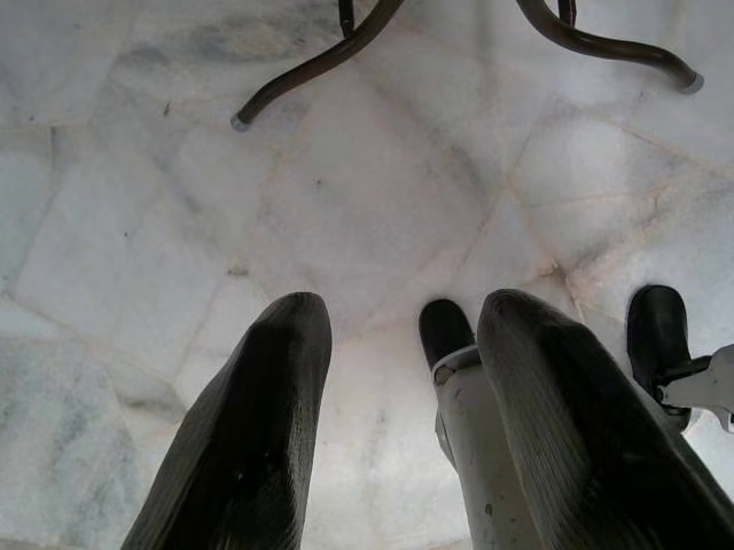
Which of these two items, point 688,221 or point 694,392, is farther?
point 688,221

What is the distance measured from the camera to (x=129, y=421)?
721mm

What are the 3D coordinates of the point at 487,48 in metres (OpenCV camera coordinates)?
(0.164, -0.321, 0.666)

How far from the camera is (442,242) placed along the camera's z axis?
2.188 feet

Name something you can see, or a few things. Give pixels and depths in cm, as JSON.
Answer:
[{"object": "pale marble floor", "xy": [173, 206], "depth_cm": 71.8}]

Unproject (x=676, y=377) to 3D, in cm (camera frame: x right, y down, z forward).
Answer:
(35.6, 11.9, 55.3)

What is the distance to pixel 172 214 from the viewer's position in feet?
2.354

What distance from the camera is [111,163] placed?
738mm

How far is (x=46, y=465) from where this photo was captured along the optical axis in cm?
73.6

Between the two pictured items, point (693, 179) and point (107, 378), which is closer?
point (693, 179)

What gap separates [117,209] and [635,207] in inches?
29.86

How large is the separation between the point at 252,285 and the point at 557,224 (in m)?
0.442

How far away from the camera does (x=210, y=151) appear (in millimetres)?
712

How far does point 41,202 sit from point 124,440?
0.399 metres

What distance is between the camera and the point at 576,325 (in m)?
0.077

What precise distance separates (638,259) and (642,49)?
263 millimetres

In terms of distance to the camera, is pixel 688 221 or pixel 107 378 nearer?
pixel 688 221

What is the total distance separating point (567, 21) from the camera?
0.526 metres
